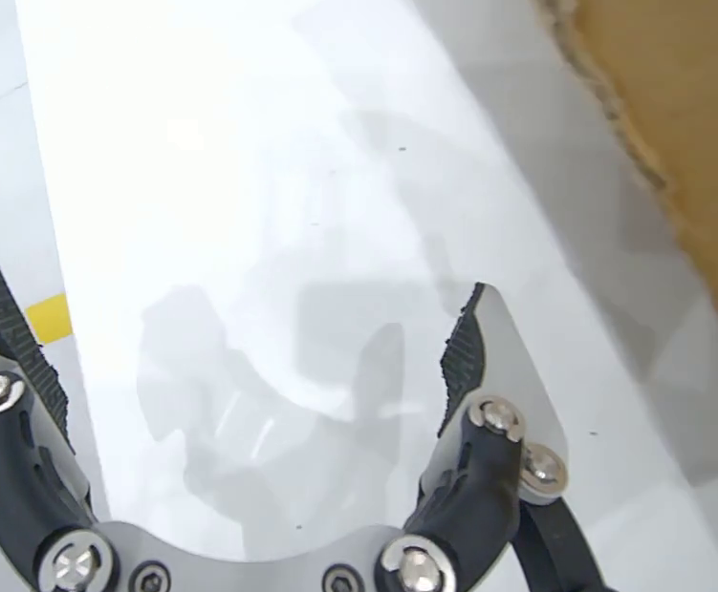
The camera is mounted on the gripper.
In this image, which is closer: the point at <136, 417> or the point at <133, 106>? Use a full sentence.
For the point at <136, 417> versus the point at <133, 106>, closer to the camera is the point at <136, 417>.
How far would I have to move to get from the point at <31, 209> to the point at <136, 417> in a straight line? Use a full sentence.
A string stretched from the point at <31, 209> to the point at <136, 417> would measure 41.0 inches.
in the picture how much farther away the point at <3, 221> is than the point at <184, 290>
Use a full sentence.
How much farther the point at <3, 221> is than the point at <184, 290> from the camera: 29.1 inches.
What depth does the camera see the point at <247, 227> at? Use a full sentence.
From the lens, the point at <247, 227> is about 7.2 inches away.
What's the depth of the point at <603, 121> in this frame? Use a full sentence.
The distance between the lens and the point at <603, 121> is 7.9 inches.
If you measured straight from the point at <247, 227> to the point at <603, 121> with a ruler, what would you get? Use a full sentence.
The point at <603, 121> lies at a distance from the point at <247, 227> of about 5.8 inches.
